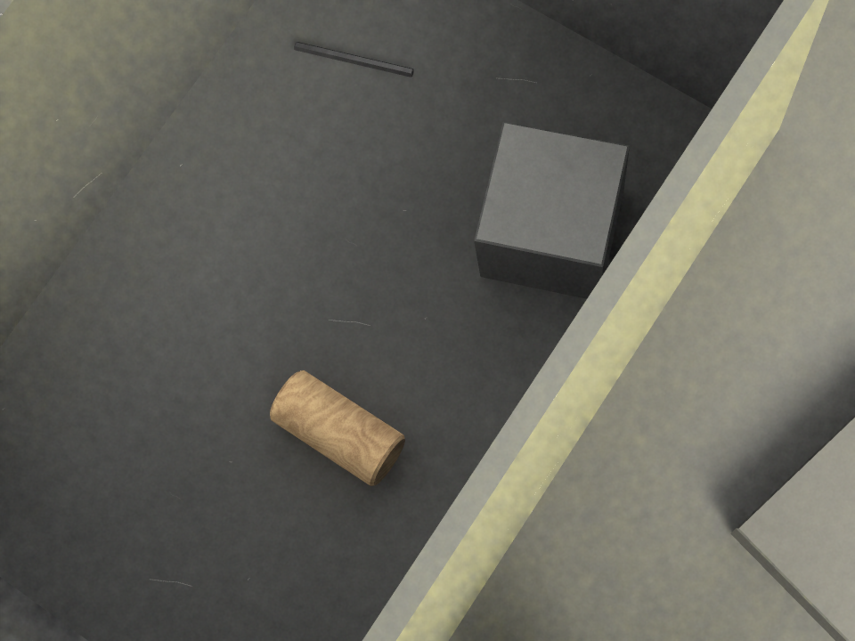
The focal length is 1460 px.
the cylinder @ (337, 427) z distance from camera: 637mm
the block @ (550, 209) distance from viewpoint: 624mm
the cylinder @ (337, 427)–the block @ (550, 209) distance: 132mm
the point at (684, 77)/the point at (18, 65) closer to camera: The point at (18, 65)
